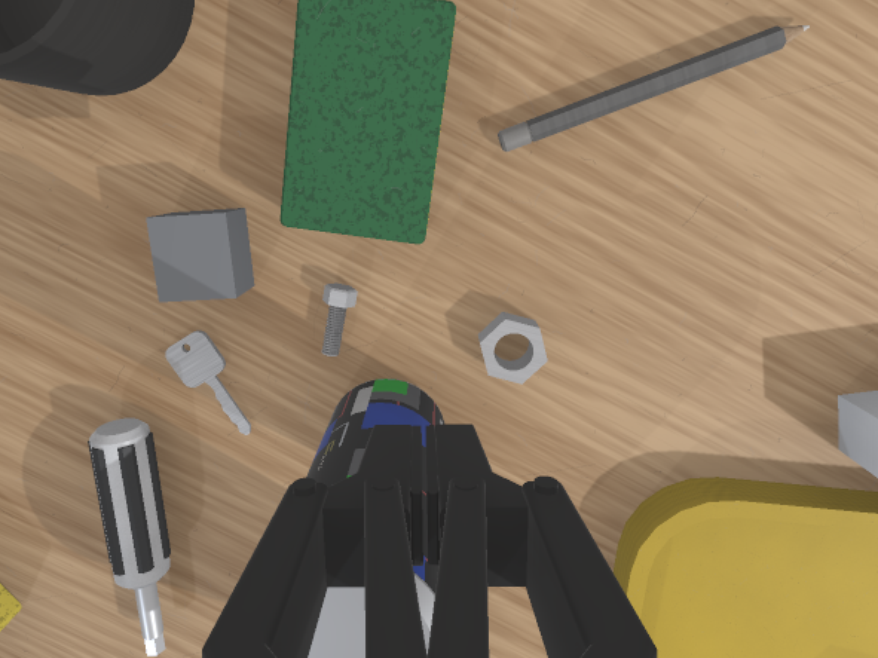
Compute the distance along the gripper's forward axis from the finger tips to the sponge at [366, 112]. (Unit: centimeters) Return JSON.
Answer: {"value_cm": 9.7}
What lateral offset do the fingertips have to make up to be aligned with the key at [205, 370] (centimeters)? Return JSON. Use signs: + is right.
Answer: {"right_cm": -9.8}
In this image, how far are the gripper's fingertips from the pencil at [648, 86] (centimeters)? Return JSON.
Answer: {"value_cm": 17.4}
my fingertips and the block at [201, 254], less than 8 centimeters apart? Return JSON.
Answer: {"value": false}
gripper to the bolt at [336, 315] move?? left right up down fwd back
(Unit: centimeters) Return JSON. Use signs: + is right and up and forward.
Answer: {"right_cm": -3.7, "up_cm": 0.7, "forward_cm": 11.7}
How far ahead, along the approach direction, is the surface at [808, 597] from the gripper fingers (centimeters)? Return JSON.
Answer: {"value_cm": 11.7}
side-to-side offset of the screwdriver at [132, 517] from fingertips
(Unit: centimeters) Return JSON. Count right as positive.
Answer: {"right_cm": -12.8}
